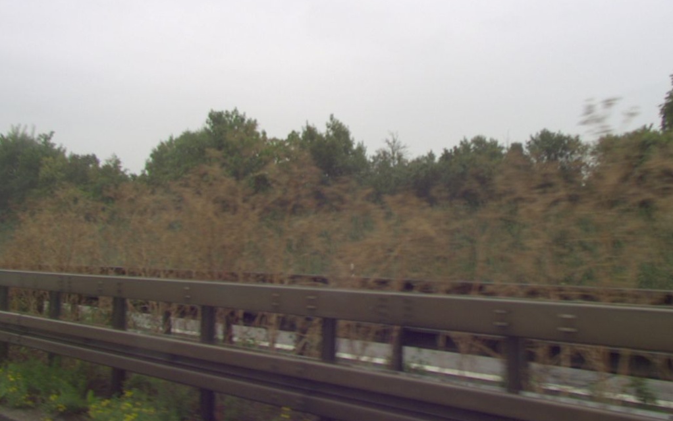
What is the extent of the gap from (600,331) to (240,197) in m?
43.2

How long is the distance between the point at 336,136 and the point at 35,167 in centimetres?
4273

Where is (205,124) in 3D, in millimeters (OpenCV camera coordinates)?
(-10308, -6541, 51549)

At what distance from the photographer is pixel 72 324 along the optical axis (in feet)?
37.0

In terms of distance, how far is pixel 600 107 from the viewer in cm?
442

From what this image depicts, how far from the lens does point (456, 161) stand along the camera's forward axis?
124 ft

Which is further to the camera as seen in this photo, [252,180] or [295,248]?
[252,180]

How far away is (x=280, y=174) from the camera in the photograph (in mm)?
42806

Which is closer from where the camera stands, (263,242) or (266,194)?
(263,242)

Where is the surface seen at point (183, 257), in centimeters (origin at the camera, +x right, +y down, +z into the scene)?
(-206, 62, 882)

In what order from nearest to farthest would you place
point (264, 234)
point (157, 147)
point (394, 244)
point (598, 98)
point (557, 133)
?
1. point (598, 98)
2. point (394, 244)
3. point (557, 133)
4. point (264, 234)
5. point (157, 147)

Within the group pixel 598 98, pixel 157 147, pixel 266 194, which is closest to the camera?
pixel 598 98

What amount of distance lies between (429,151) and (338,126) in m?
11.0

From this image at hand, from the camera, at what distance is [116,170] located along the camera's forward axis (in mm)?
65283

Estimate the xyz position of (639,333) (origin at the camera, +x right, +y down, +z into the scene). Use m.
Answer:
(1.31, 0.52, 2.84)

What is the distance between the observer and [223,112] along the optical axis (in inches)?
2014

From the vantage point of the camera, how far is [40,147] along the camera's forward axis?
74798 mm

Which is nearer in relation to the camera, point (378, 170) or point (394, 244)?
point (394, 244)

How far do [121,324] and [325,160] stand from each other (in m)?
31.6

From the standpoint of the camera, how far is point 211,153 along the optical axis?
49.4 metres

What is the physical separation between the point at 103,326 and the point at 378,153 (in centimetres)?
3039

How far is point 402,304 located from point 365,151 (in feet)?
142

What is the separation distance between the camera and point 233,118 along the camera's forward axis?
52.6 meters
